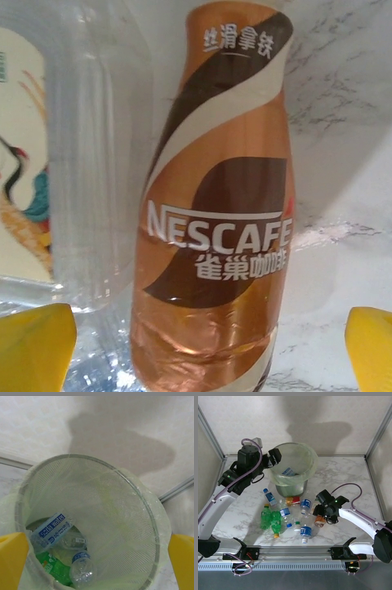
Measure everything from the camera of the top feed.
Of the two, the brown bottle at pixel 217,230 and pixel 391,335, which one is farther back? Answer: The brown bottle at pixel 217,230
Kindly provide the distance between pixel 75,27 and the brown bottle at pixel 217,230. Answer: 7 cm
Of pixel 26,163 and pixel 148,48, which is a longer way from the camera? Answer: Pixel 148,48
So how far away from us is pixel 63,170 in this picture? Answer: 10 cm
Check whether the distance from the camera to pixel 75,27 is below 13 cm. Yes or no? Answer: Yes
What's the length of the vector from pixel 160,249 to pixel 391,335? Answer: 7 cm
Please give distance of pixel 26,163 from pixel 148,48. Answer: 7 cm
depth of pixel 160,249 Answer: 10 cm
